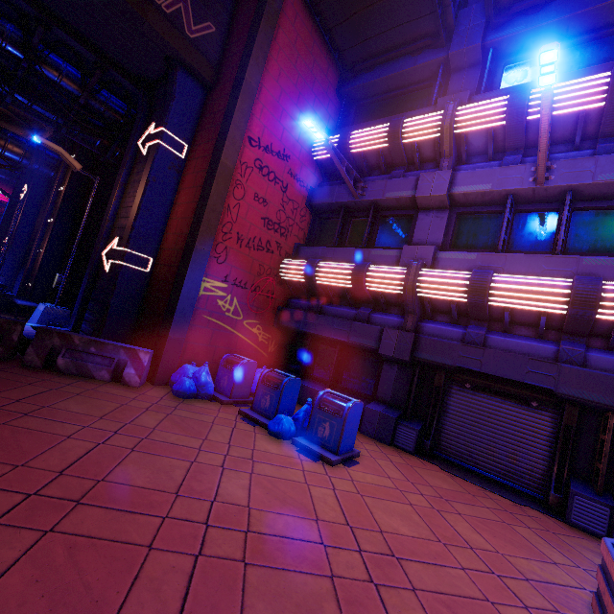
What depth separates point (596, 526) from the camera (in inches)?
221

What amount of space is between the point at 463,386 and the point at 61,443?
8.15 metres

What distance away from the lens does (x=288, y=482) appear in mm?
4703

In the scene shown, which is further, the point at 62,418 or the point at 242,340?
the point at 242,340

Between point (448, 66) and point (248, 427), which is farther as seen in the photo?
point (448, 66)

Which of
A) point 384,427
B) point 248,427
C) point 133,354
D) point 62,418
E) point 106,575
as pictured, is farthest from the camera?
point 384,427

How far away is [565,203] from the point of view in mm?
7094

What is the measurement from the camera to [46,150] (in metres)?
17.2

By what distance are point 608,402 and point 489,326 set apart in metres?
2.56

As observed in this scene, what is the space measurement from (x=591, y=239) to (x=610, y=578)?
6.86 metres

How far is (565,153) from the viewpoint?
24.5ft

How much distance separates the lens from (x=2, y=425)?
166 inches

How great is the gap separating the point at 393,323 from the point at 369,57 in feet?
32.1

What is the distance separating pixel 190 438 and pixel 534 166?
32.0ft

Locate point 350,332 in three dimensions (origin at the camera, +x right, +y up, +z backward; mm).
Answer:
(1341, -781, -9430)

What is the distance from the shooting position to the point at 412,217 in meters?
9.87

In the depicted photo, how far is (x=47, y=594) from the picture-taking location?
220 cm

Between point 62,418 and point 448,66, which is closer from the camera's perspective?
point 62,418

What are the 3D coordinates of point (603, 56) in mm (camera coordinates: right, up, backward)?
(7526, 6359, -7781)

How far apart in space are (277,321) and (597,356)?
28.3ft

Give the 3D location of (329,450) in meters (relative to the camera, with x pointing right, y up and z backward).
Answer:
(0.45, -2.85, -6.11)

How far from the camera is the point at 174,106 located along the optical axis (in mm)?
9430

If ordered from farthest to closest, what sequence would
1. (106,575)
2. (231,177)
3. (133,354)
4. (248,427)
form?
(231,177) > (133,354) > (248,427) > (106,575)
